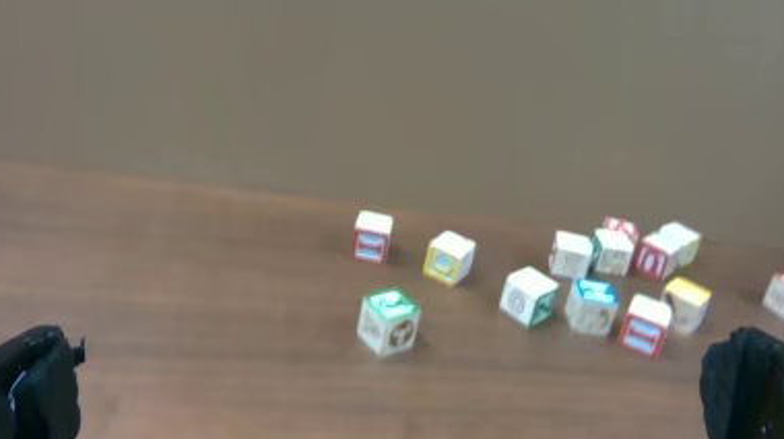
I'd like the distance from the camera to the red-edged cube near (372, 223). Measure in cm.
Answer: around 56.0 centimeters
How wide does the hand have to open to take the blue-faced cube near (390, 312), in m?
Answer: around 0.041 meters
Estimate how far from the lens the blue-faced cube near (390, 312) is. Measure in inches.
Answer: around 17.7 inches
